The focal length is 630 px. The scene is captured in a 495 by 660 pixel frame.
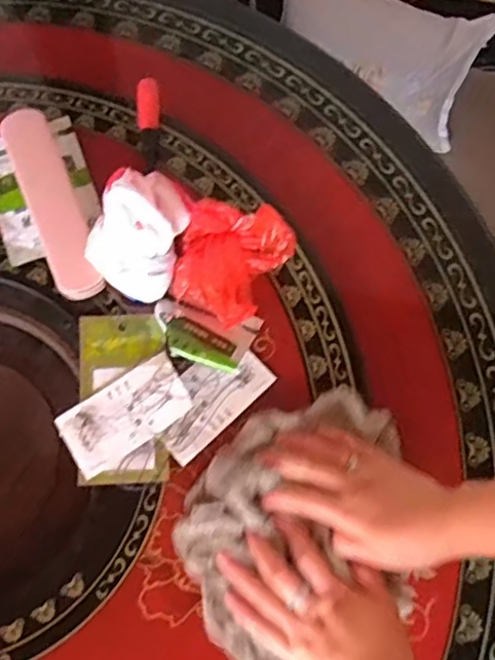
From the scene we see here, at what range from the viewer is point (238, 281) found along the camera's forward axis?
0.569 m

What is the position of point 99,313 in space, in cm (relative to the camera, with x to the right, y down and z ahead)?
(-14.3, -1.6, 60.0)

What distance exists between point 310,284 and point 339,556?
0.814 feet

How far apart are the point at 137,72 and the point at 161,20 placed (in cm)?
6.6

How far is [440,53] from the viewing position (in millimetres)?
1237

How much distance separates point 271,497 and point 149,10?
1.829 feet

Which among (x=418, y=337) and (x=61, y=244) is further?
(x=418, y=337)

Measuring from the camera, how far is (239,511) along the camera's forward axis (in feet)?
1.710

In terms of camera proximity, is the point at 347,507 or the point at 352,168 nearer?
the point at 347,507

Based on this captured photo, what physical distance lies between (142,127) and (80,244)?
0.143 meters

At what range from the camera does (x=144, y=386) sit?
0.553 m

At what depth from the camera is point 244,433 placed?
1.836 ft

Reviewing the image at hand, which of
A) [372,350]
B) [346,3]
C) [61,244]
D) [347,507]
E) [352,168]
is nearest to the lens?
[347,507]

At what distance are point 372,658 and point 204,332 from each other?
291 mm

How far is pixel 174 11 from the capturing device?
28.72 inches

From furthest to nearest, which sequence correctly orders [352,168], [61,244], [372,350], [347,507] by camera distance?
1. [372,350]
2. [352,168]
3. [61,244]
4. [347,507]

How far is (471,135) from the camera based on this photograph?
159.4cm

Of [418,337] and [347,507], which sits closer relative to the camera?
[347,507]

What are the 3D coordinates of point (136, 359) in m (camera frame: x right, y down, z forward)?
(-0.101, 0.027, 0.567)

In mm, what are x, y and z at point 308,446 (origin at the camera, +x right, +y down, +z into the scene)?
(52, 101, 549)

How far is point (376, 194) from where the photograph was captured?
2.236 ft

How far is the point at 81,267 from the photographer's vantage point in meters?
0.577

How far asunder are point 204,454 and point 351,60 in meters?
1.028
